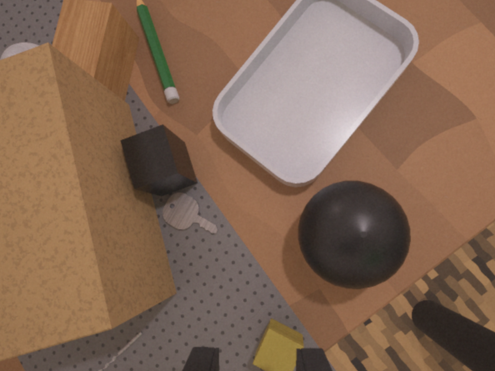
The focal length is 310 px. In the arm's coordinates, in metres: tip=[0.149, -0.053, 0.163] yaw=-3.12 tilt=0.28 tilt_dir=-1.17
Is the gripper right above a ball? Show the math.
Ball: at (354, 234)
Going straight down, the gripper lands at: (273, 297)
Error right in the picture ≈ 0.048 m
Error up in the picture ≈ 0.050 m
Picture right, in the arm's axes = (cos(yaw), sin(yaw)) = (cos(-3.12), sin(-3.12)) = (-1.000, -0.022)
Picture up, in the arm's axes = (-sin(yaw), cos(yaw)) = (0.022, -1.000)
Move = error right × picture right + error up × picture up = 0.048 × (-1.000, -0.022) + 0.050 × (0.022, -1.000) = (-0.047, -0.051) m
Goal = tip + move = (0.149, -0.053) + (-0.047, -0.051) = (0.102, -0.104) m
Distance to move = √((-0.047)² + (-0.051)²) = 0.069 m
Lined up (within 0.02 m)? 0.069 ≥ 0.02, so no
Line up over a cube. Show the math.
Cube: at (278, 350)
Going straight down, the gripper lands at: (273, 297)
Error right in the picture ≈ 0.005 m
Error up in the picture ≈ -0.029 m
Picture right, in the arm's axes = (cos(yaw), sin(yaw)) = (cos(-3.12), sin(-3.12)) = (-1.000, -0.022)
Picture up, in the arm's axes = (-sin(yaw), cos(yaw)) = (0.022, -1.000)
Move = error right × picture right + error up × picture up = 0.005 × (-1.000, -0.022) + (-0.029) × (0.022, -1.000) = (-0.006, 0.029) m
Goal = tip + move = (0.149, -0.053) + (-0.006, 0.029) = (0.143, -0.024) m
Distance to move = √((-0.006)² + 0.029²) = 0.030 m
Lined up to begin with (within 0.02 m)? 0.030 ≥ 0.02, so no
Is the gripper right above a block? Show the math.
Block: at (158, 162)
Going straight down, the gripper lands at: (273, 297)
Error right in the picture ≈ -0.077 m
Error up in the picture ≈ 0.097 m
Picture right, in the arm's axes = (cos(yaw), sin(yaw)) = (cos(-3.12), sin(-3.12)) = (-1.000, -0.022)
Picture up, in the arm's axes = (-sin(yaw), cos(yaw)) = (0.022, -1.000)
Move = error right × picture right + error up × picture up = -0.077 × (-1.000, -0.022) + 0.097 × (0.022, -1.000) = (0.079, -0.095) m
Goal = tip + move = (0.149, -0.053) + (0.079, -0.095) = (0.228, -0.148) m
Distance to move = √(0.079² + (-0.095)²) = 0.124 m
Lined up (within 0.02 m)? 0.124 ≥ 0.02, so no
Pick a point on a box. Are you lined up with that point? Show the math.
Box: at (65, 208)
Going straight down, the gripper lands at: (273, 297)
Error right in the picture ≈ -0.107 m
Error up in the picture ≈ 0.062 m
Picture right, in the arm's axes = (cos(yaw), sin(yaw)) = (cos(-3.12), sin(-3.12)) = (-1.000, -0.022)
Picture up, in the arm's axes = (-sin(yaw), cos(yaw)) = (0.022, -1.000)
Move = error right × picture right + error up × picture up = -0.107 × (-1.000, -0.022) + 0.062 × (0.022, -1.000) = (0.108, -0.060) m
Goal = tip + move = (0.149, -0.053) + (0.108, -0.060) = (0.257, -0.113) m
Distance to move = √(0.108² + (-0.060)²) = 0.124 m
Lined up (within 0.02 m)? 0.124 ≥ 0.02, so no
